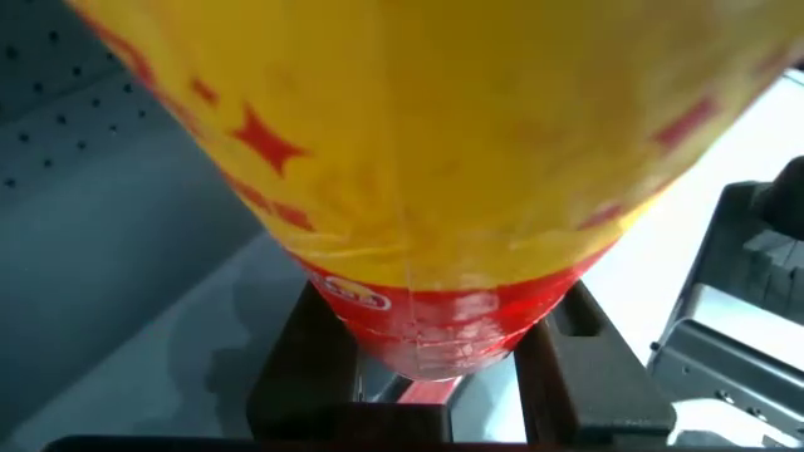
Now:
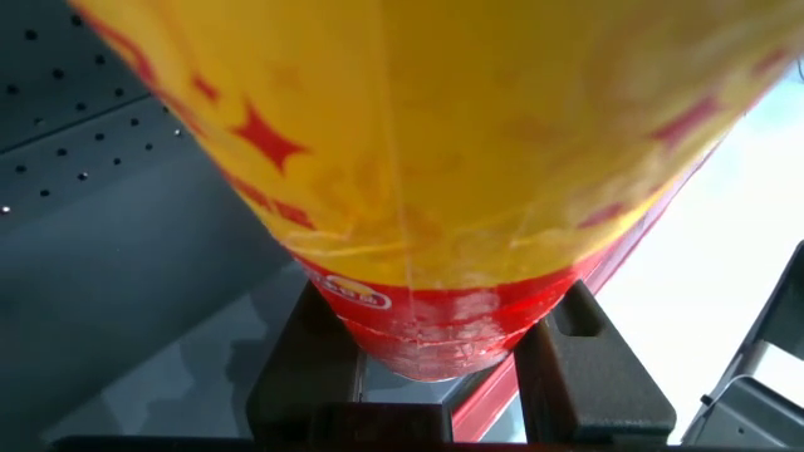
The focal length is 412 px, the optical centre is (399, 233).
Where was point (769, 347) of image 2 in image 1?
[705, 288]
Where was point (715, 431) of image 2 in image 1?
[664, 374]
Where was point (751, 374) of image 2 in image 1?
[692, 316]
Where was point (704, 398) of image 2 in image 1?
[653, 345]
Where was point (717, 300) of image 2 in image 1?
[657, 251]
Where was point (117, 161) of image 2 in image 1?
[12, 181]
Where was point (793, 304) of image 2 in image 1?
[723, 245]
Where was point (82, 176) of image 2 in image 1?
out of view
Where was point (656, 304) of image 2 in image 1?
[601, 262]
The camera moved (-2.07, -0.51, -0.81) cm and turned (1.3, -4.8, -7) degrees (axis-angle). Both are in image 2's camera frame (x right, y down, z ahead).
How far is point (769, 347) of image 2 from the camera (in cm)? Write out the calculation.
In image 1: (705, 288)
Lens distortion: small
Corrected for the turn = (705, 288) rotated by (-1.3, 4.8, 7) degrees = (753, 344)
Shift in x = 753 − 769 = -16 px
Pixels from centre = 753 − 399 = 354 px
Depth = (focal length × move right − pixels from centre × move ahead) / shift = (412 × (-2.07) − 354 × (-0.81)) / (-16) = (-852.84 − (-286.74)) / (-16) = -566.1 / (-16) = 35.4 cm
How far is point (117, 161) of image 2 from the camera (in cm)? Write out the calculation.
In image 1: (12, 181)
Lens distortion: small
Corrected for the turn = (12, 181) rotated by (-1.3, 4.8, 7) degrees = (81, 152)
Shift in x = 81 − 117 = -36 px
Pixels from centre = 81 − 399 = -318 px
Depth = (focal length × move right − pixels from centre × move ahead) / shift = (412 × (-2.07) − (-318) × (-0.81)) / (-36) = (-852.84 − 257.58) / (-36) = -1110.42 / (-36) = 30.8 cm
